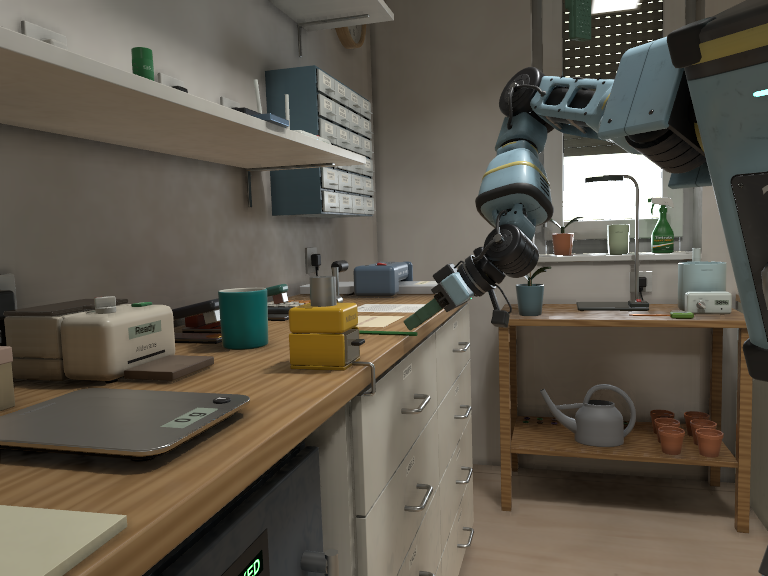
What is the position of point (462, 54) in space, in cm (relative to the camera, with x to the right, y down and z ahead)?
(32.9, -97.9, 256.0)

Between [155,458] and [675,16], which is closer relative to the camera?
[155,458]

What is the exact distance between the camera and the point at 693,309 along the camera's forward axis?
211.2 centimetres

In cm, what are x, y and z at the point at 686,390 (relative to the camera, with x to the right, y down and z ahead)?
(121.4, 41.1, 244.9)

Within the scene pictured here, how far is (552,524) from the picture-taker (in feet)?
7.042

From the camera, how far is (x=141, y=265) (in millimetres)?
1190

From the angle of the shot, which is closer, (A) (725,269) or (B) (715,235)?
(A) (725,269)

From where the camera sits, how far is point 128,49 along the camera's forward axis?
1.158m

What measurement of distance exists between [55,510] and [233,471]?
0.440 feet

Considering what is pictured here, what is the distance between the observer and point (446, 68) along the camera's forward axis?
2583 mm

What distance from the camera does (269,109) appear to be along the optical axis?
1701 mm

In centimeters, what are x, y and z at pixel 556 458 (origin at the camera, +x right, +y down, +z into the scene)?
(74.0, 73.1, 261.7)

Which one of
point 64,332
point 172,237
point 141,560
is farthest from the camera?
point 172,237

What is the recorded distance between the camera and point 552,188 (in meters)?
2.643

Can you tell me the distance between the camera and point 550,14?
257.7 centimetres

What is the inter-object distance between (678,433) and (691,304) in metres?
0.459

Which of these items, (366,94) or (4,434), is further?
(366,94)

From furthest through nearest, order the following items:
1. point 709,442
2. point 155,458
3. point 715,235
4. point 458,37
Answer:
point 458,37 > point 715,235 > point 709,442 > point 155,458

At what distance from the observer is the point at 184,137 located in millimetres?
1064

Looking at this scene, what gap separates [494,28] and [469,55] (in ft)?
0.468

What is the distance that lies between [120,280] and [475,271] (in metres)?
0.653

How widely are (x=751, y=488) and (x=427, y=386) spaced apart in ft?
5.293

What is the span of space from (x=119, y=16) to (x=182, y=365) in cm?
72.0
